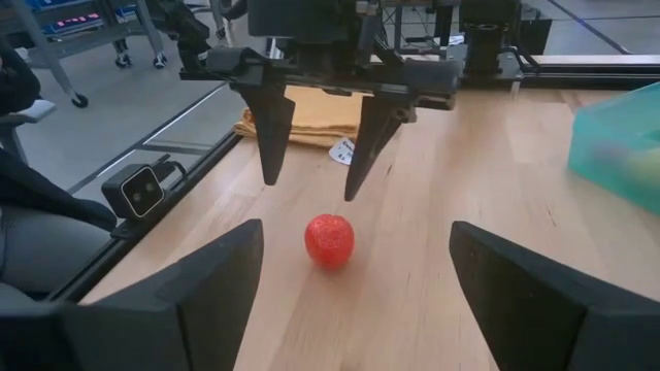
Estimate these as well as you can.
<question>does the gripper's pointing line pass within 1 in of the small white tag at column 342, row 149
(Y/N)</question>
<answer>N</answer>
<question>Please tell me the depth of the small white tag at column 342, row 149 as seen from the camera. Answer in inches. Use a full sentence.</question>
<answer>The scene depth at the small white tag at column 342, row 149 is 17.3 in.</answer>
